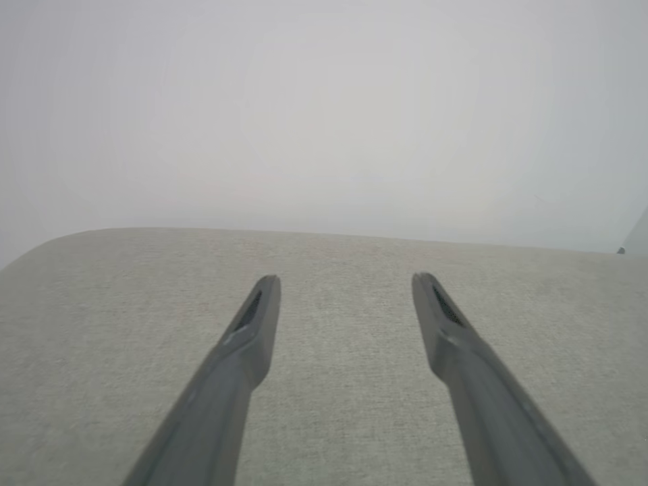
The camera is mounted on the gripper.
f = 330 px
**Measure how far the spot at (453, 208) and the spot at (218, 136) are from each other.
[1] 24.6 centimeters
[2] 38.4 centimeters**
[2]

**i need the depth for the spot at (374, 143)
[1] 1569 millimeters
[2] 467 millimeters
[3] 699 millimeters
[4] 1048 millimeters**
[2]

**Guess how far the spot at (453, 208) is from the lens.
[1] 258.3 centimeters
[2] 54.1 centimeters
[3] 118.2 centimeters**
[2]

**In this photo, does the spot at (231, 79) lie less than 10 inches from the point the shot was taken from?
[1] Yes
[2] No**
[2]

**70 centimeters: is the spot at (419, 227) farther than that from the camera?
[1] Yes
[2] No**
[2]

